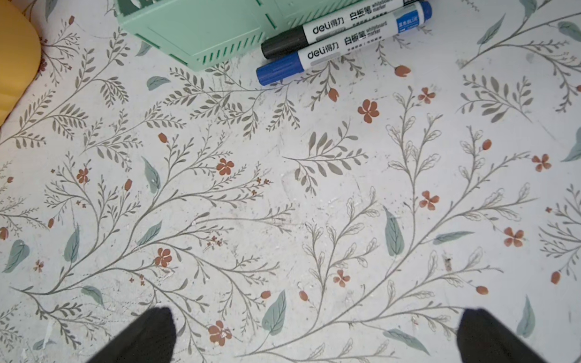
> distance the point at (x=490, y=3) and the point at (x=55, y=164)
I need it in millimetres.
410 mm
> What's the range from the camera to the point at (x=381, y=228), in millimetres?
247 mm
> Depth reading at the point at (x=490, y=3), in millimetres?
222 mm
